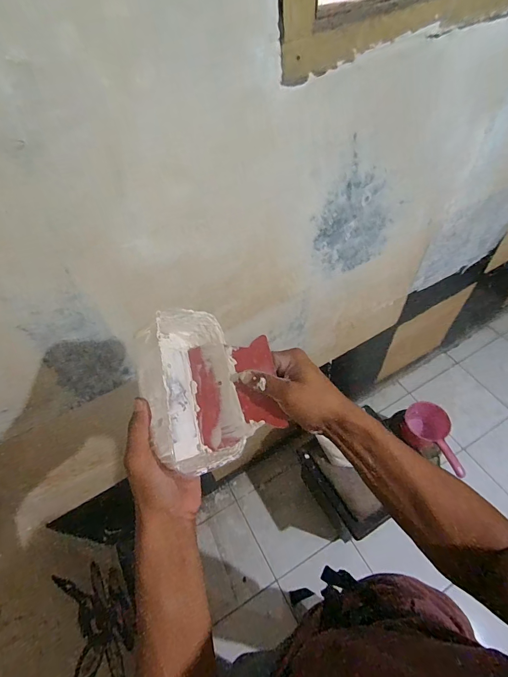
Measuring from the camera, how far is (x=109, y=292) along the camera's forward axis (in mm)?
520

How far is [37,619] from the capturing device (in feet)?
2.355

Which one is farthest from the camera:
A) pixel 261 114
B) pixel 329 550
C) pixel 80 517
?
pixel 329 550

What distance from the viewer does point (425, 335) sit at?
150.4cm

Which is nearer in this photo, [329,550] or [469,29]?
[469,29]

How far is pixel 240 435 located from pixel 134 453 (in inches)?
4.70

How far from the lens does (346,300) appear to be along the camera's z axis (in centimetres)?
89.9

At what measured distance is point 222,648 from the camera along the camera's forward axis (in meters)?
1.088

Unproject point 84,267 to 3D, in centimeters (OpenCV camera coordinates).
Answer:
(-22.8, -9.6, 47.3)

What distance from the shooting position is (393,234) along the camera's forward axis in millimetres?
780

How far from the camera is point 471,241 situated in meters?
1.001

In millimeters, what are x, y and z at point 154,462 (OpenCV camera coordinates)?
(-95, 118, 333)

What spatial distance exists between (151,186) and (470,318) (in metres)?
1.621

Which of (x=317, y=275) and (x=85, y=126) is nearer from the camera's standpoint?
(x=85, y=126)

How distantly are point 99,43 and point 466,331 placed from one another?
1730 millimetres

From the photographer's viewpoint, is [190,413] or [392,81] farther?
[392,81]

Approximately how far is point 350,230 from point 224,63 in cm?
40.1

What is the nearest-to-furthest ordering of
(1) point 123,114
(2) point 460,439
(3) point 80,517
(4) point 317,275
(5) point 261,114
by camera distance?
(1) point 123,114
(5) point 261,114
(4) point 317,275
(3) point 80,517
(2) point 460,439

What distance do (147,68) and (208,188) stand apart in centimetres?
14.5

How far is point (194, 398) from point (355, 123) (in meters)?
0.480

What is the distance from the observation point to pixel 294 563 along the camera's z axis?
120.9cm

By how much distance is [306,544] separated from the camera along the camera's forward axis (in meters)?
1.250

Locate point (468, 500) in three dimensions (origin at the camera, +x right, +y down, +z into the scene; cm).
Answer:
(21.9, 16.6, 35.8)
